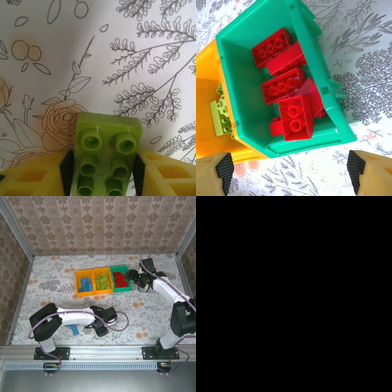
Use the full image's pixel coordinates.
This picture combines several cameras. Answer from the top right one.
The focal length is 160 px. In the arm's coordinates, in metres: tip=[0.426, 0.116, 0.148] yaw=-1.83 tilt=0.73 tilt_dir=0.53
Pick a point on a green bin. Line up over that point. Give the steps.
Green bin: at (234, 85)
Where the gripper would land: (333, 134)
Gap right in the picture ≈ -0.110 m
Gap up in the picture ≈ 0.057 m
Picture right, in the arm's axes = (cos(yaw), sin(yaw)) = (cos(-1.83), sin(-1.83)) = (-0.256, -0.967)
Picture up, in the arm's axes = (-sin(yaw), cos(yaw)) = (0.967, -0.256)
Move = gap right × picture right + gap up × picture up = -0.110 × (-0.256, -0.967) + 0.057 × (0.967, -0.256) = (0.083, 0.092) m
Goal = tip + move = (0.426, 0.116) + (0.083, 0.092) = (0.509, 0.208) m
Length of the move = √(0.083² + 0.092²) = 0.124 m
Lined up before the move (within 0.02 m)? 0.124 ≥ 0.02, so no
